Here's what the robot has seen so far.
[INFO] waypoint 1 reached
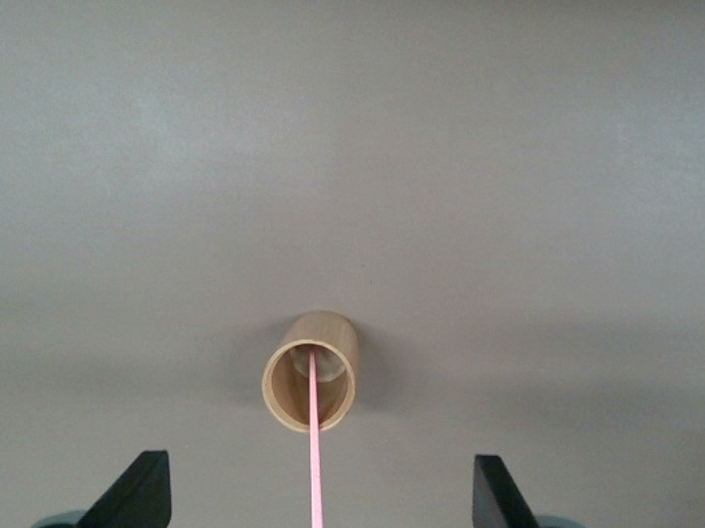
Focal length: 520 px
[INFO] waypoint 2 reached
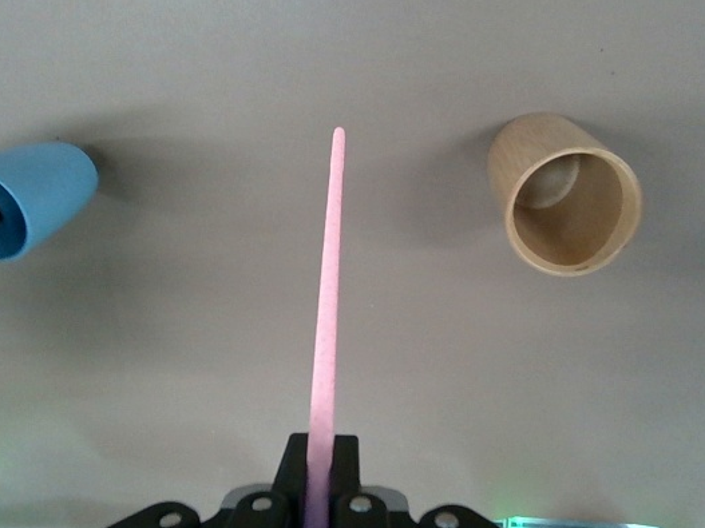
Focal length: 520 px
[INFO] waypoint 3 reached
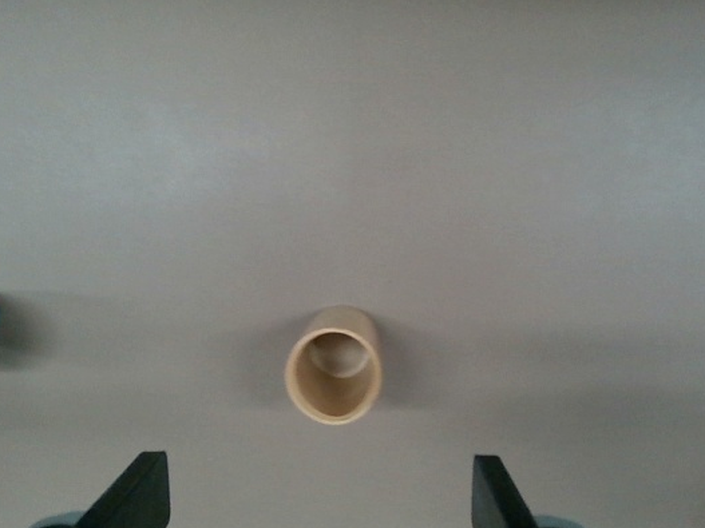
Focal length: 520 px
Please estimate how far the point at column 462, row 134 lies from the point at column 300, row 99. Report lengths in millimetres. Around 169 millimetres.
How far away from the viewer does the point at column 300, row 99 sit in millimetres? Around 533 millimetres.
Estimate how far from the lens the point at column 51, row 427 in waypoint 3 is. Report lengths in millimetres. Around 574 millimetres.
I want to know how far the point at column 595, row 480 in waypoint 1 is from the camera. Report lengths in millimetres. Around 559 millimetres.
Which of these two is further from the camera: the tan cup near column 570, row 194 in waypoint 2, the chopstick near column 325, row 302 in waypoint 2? The tan cup.
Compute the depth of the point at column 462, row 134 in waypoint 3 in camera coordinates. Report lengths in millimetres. Around 531 millimetres.
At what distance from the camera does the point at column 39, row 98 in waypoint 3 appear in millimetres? Around 542 millimetres.
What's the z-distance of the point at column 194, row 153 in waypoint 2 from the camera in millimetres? Around 463 millimetres.
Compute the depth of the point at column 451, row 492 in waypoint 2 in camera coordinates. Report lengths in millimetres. Around 605 millimetres.
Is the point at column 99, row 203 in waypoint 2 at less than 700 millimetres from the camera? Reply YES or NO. YES.
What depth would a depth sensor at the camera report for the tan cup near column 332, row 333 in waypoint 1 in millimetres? Around 471 millimetres.
